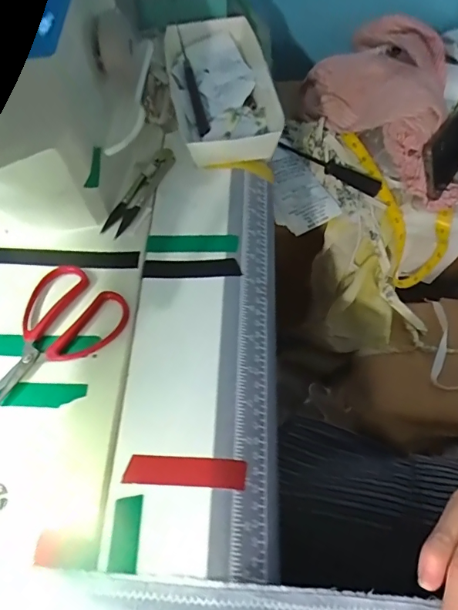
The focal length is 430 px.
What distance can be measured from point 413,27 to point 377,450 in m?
0.513

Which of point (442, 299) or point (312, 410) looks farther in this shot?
point (312, 410)

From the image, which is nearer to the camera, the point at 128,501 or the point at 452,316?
the point at 128,501

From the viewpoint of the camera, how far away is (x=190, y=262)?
1.137 feet

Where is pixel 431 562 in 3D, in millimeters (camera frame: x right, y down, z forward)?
(119, 152, 253)

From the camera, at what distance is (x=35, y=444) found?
28.4 centimetres

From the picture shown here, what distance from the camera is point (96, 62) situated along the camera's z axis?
0.309 m

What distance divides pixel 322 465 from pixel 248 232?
24.5 cm

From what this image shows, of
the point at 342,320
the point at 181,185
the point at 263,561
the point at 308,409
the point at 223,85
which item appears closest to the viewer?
the point at 263,561

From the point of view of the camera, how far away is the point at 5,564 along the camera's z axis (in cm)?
24.7

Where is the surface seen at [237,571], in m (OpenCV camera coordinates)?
(0.005, 0.151, 0.244)

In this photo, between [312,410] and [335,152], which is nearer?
[335,152]

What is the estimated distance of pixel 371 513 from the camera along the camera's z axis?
1.299 feet

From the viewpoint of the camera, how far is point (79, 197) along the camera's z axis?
333mm

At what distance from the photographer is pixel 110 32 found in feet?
1.015

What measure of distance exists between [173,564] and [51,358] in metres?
0.171

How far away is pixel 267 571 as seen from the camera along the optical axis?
0.832ft

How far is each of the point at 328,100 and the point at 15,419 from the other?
0.572 meters

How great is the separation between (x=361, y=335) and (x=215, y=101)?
0.396 metres

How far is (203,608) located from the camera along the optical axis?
0.758ft

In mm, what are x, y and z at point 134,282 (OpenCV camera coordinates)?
(-74, -18, 339)

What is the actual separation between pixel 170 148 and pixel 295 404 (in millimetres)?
712

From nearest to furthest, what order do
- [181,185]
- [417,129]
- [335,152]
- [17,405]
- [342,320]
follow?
[17,405], [181,185], [417,129], [335,152], [342,320]
